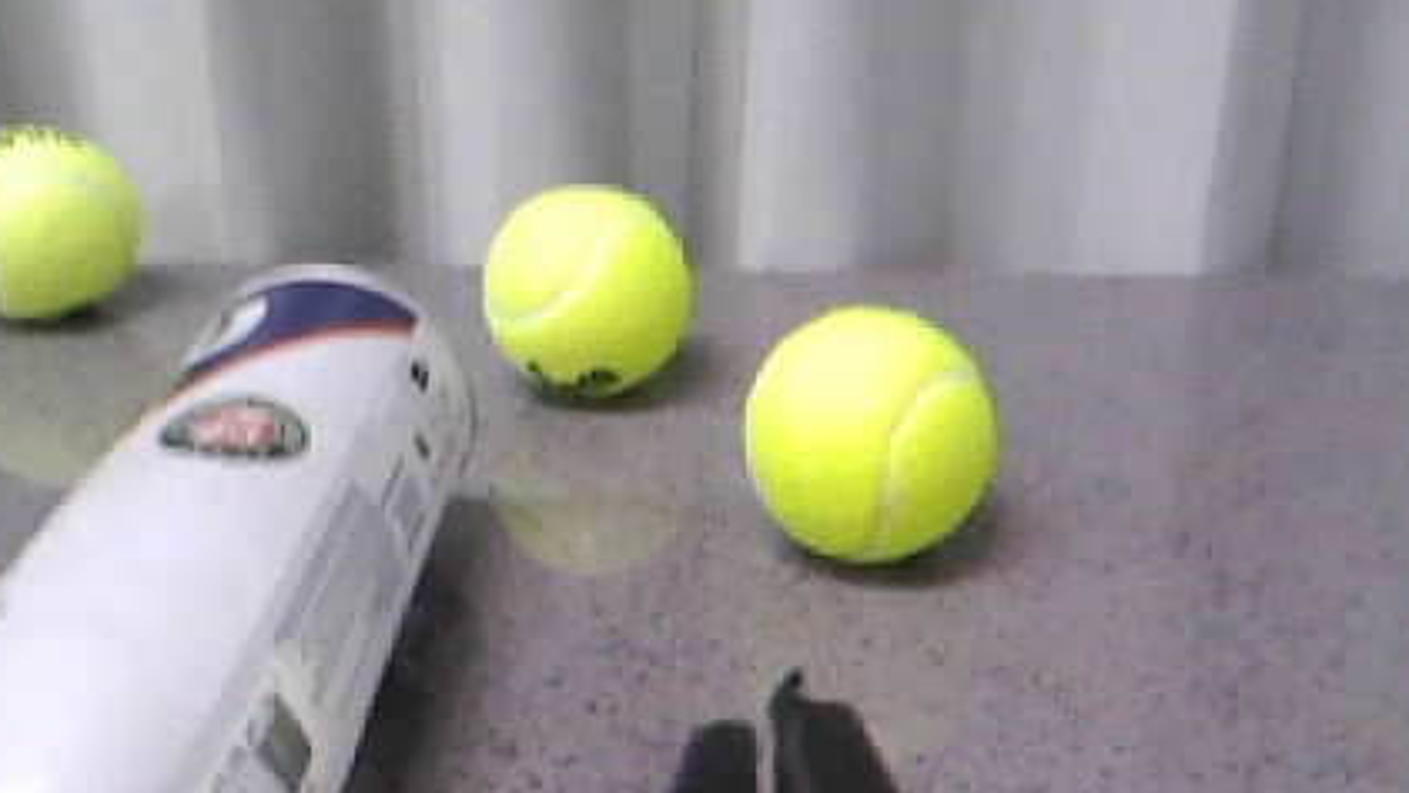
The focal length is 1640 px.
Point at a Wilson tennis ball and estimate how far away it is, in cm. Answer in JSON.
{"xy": [590, 289], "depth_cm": 52.2}
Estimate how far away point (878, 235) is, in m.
0.685
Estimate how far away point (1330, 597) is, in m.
0.440
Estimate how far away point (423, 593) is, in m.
0.430
